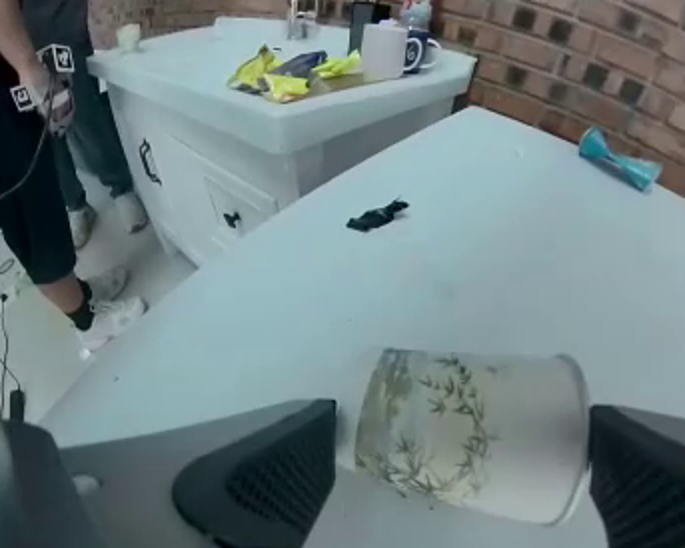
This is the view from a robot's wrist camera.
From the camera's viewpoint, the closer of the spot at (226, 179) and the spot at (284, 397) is the spot at (284, 397).
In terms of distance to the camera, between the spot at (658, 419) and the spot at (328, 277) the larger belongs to the spot at (328, 277).
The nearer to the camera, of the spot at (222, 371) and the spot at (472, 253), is the spot at (222, 371).
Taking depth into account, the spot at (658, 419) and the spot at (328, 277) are 199 millimeters apart.
